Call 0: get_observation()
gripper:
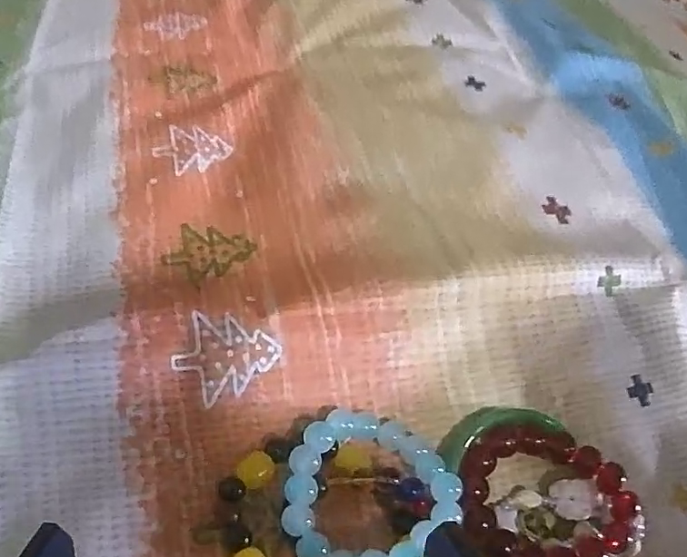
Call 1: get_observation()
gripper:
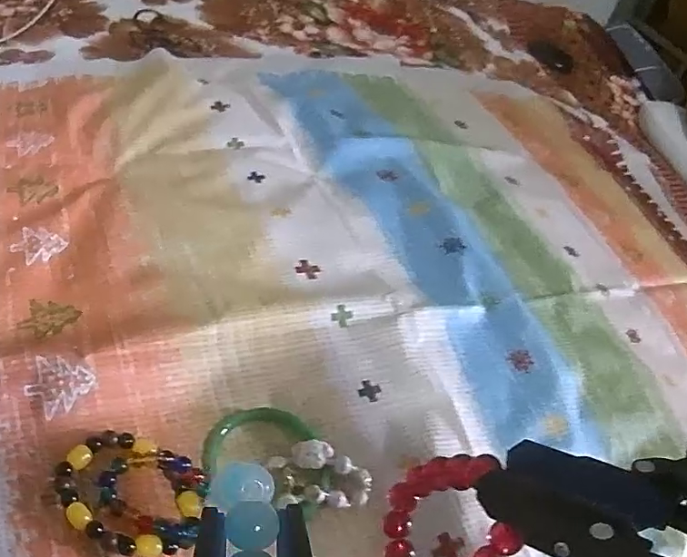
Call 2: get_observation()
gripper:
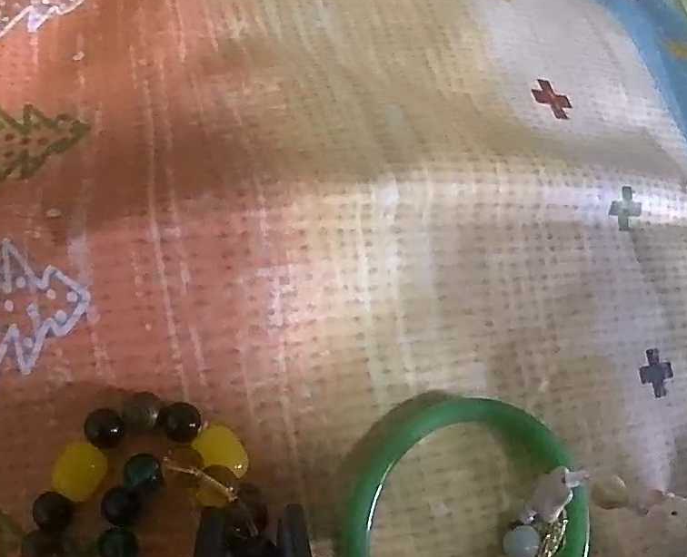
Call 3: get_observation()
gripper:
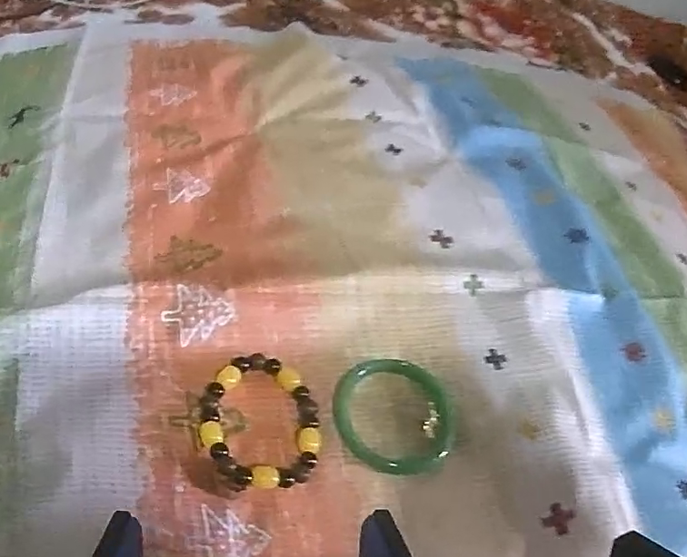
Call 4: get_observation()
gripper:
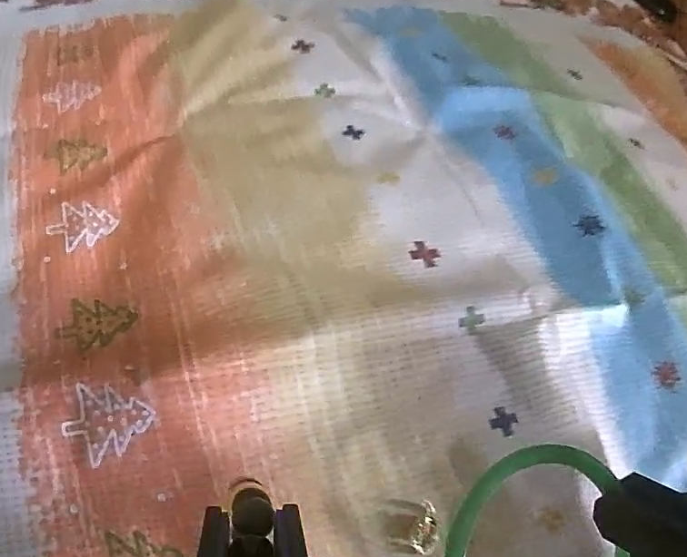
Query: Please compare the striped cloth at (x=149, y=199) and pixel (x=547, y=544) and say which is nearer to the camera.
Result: pixel (x=547, y=544)
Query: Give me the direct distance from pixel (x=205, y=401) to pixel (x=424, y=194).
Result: 20.3 centimetres
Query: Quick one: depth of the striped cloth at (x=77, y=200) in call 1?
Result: 40.8 centimetres
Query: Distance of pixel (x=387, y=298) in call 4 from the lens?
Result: 29.8 centimetres
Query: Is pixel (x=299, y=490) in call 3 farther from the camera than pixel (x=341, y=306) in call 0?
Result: yes
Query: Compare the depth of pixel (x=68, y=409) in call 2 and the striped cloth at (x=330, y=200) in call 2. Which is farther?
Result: the striped cloth at (x=330, y=200) in call 2
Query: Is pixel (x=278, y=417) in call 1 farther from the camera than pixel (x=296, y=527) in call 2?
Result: yes
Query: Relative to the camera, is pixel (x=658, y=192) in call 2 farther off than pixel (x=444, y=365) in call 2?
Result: yes
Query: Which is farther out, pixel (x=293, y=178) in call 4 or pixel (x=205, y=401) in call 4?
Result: pixel (x=293, y=178) in call 4
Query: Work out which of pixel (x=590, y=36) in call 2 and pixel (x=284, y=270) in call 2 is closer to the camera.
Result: pixel (x=284, y=270) in call 2
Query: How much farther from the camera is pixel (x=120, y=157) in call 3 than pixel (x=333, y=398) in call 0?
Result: 19.9 centimetres
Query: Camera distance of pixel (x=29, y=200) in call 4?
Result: 30.2 centimetres
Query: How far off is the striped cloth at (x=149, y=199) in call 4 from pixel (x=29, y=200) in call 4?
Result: 7.6 centimetres
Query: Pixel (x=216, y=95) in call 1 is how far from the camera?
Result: 56.3 centimetres
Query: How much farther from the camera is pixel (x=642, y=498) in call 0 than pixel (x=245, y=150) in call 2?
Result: 5.8 centimetres
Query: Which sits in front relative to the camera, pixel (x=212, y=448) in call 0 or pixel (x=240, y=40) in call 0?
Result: pixel (x=212, y=448) in call 0
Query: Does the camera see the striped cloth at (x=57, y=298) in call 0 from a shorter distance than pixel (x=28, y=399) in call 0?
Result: no
